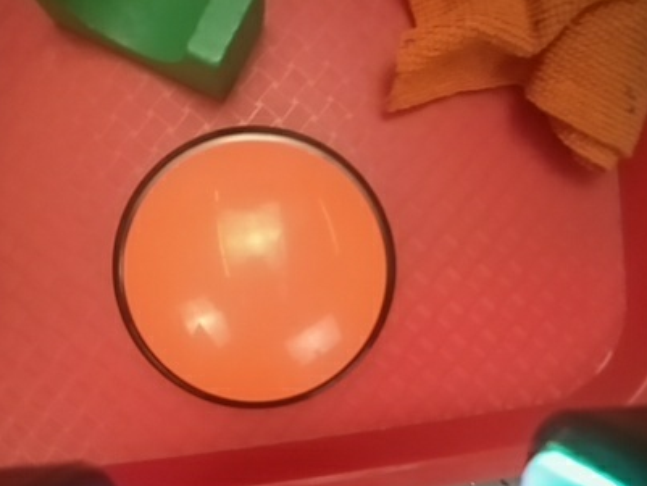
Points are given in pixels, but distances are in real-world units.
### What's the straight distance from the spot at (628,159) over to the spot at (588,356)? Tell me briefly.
roughly 7.2 cm

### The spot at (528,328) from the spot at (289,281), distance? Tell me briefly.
Approximately 9.3 cm.

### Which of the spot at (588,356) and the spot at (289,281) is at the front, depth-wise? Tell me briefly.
Going with the spot at (289,281).

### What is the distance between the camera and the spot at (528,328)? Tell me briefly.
Depth: 18.4 cm.

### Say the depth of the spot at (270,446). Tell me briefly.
Roughly 17.3 cm from the viewpoint.

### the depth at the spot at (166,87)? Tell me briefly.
Close to 17.3 cm.

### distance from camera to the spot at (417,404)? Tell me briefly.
It's about 17.9 cm away.

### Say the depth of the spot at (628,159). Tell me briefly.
Close to 18.6 cm.

